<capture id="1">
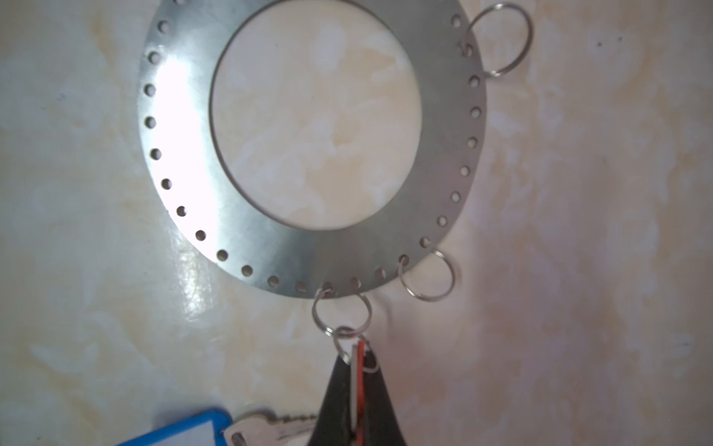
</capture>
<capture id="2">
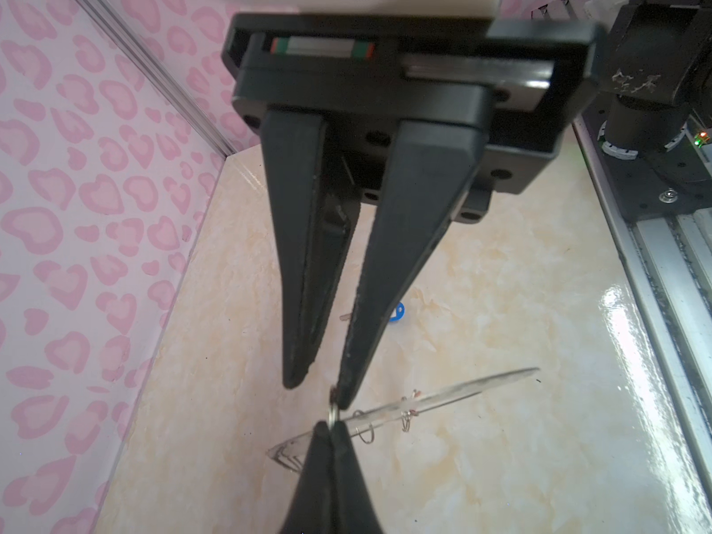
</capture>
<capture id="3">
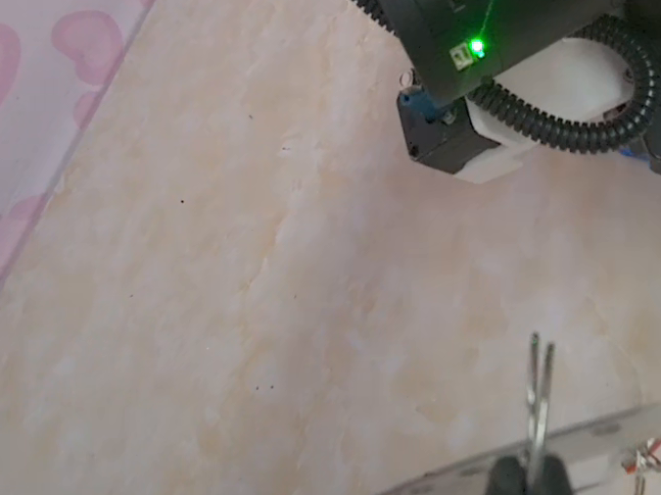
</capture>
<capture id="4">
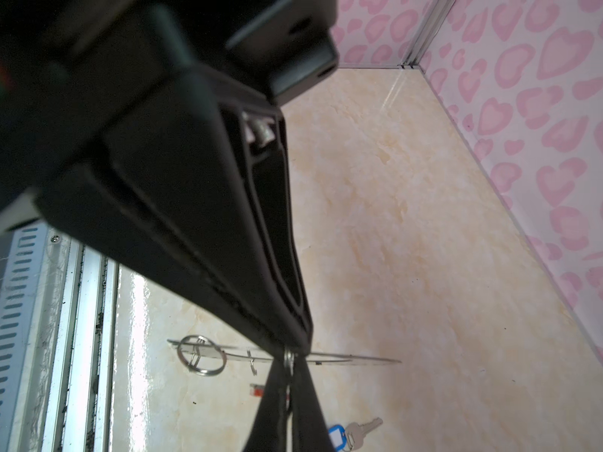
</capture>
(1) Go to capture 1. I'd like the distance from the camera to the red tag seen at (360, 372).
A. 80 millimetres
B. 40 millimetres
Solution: A
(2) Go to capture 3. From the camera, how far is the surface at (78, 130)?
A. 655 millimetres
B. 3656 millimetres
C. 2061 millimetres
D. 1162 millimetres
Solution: A
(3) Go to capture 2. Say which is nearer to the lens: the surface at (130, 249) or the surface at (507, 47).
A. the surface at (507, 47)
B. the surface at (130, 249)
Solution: A
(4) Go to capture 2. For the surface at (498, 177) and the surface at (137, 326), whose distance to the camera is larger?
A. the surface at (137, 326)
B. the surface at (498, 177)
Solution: A
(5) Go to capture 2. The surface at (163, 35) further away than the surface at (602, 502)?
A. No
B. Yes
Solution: B
